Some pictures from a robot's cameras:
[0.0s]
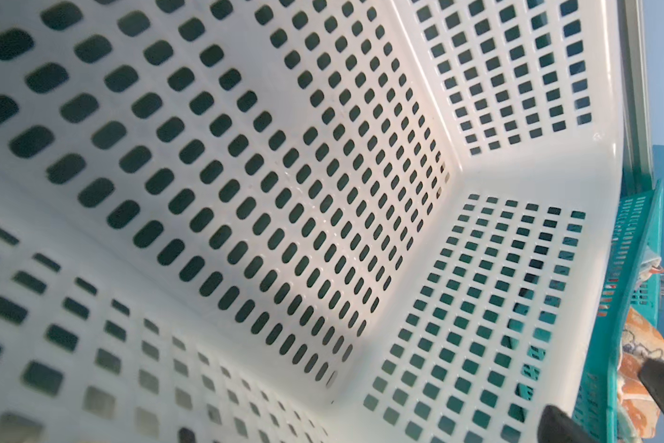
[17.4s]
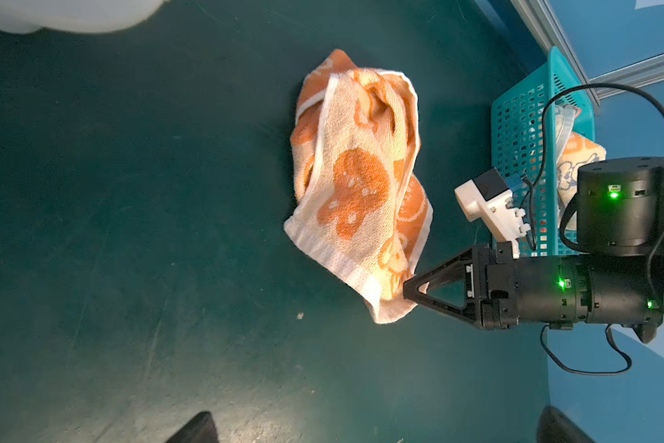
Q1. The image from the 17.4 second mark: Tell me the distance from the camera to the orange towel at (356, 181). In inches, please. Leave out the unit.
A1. 10

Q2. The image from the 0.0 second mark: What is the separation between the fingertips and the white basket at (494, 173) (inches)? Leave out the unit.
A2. 8

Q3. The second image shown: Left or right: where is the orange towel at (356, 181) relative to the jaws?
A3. left

